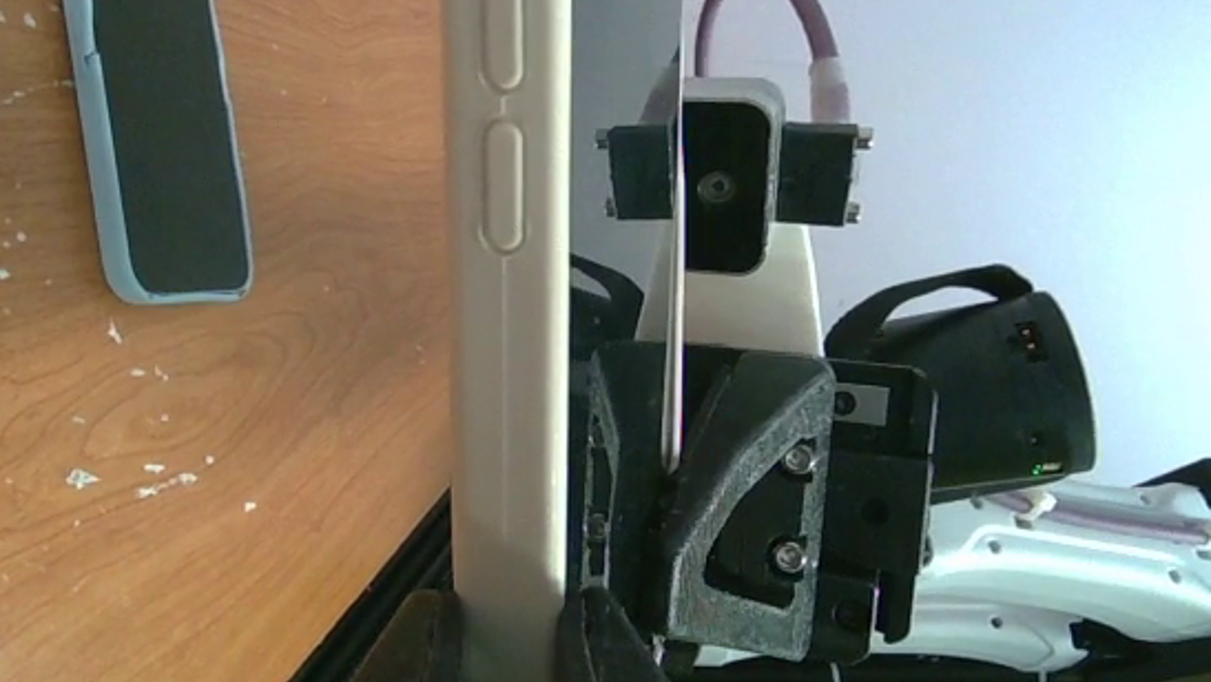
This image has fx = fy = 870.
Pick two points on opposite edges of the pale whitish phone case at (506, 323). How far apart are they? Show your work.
Physical span ≈ 1.0 cm
Endpoints: (454, 323), (567, 323)
Span in the image = 567 - 454 = 113 px
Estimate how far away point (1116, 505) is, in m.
0.369
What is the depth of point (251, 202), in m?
0.403
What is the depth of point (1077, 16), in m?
0.636
